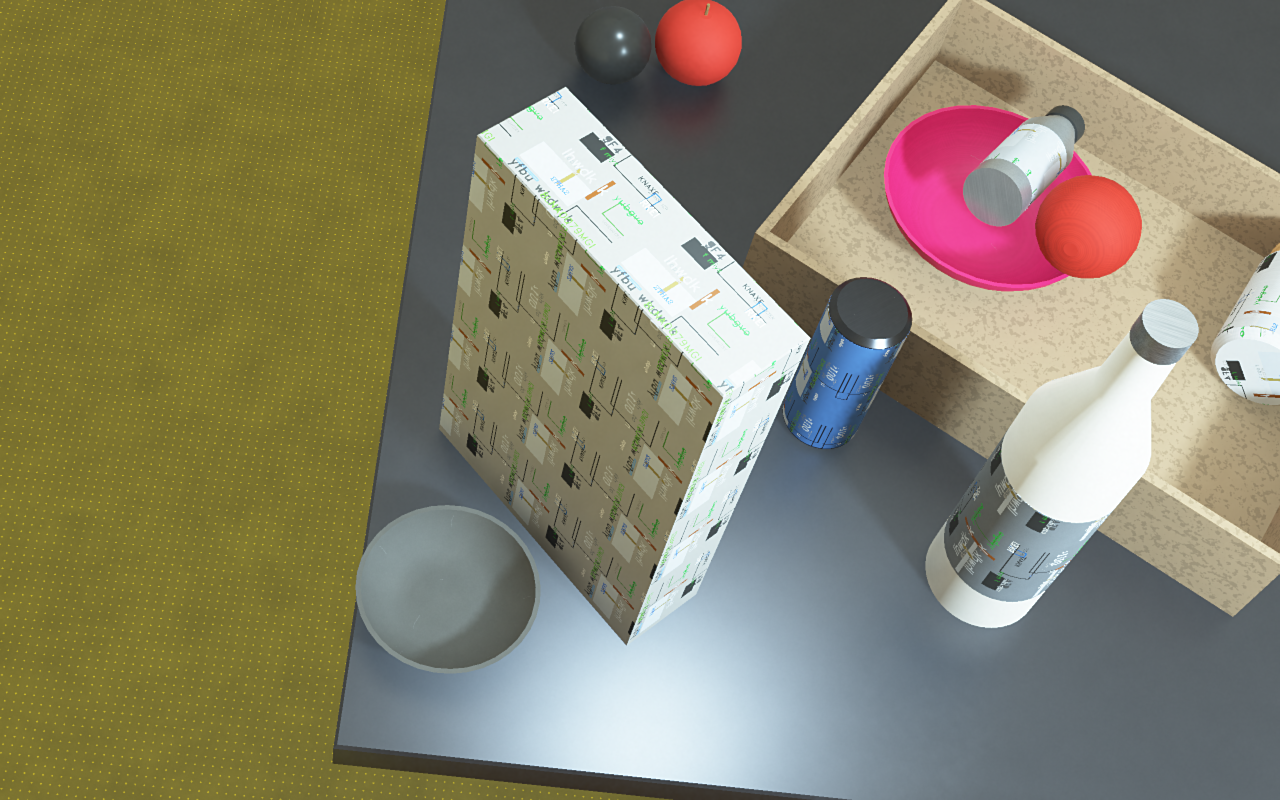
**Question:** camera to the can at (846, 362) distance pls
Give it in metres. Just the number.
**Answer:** 1.10

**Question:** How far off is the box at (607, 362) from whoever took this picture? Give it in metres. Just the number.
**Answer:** 0.92

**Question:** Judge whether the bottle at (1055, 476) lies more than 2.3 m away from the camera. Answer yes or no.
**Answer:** No

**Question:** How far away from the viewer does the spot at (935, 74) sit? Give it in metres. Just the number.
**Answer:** 1.39

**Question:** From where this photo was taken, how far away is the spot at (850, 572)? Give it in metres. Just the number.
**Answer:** 1.15

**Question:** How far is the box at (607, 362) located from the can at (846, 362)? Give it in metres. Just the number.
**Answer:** 0.23

